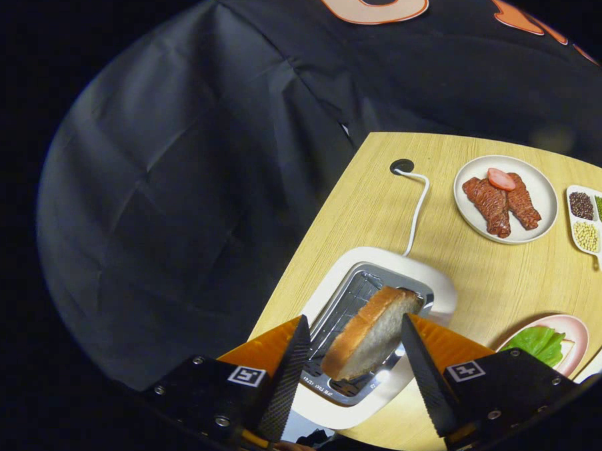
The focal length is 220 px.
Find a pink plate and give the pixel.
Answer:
(577, 334)

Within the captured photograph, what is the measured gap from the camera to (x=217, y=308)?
2.590 feet

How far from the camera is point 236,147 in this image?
2.573 ft

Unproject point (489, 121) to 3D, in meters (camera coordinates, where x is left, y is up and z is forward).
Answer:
(-0.503, 0.357, 0.378)

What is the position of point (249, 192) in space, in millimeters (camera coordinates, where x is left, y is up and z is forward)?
(212, 152, 865)

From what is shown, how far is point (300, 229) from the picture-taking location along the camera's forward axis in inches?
41.99

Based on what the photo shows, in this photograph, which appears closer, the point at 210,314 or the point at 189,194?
the point at 189,194

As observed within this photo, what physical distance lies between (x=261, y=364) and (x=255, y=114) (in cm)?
86.8

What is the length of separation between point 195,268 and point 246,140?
57.4 cm

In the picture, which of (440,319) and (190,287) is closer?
(440,319)

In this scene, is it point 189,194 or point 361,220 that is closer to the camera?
point 361,220

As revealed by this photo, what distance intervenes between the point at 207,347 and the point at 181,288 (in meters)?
0.335

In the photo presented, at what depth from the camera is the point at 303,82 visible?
26.90 inches

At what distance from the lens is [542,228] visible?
0.186 metres

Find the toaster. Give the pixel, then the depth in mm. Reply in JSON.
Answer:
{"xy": [440, 287], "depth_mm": 133}

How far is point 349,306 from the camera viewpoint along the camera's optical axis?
0.184 m

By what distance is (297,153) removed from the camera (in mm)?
856

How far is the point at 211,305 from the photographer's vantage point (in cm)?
76.8

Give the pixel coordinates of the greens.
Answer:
(541, 342)

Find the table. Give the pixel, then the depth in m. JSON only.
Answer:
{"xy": [494, 280], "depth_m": 0.219}

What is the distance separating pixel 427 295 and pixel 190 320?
84.7 cm
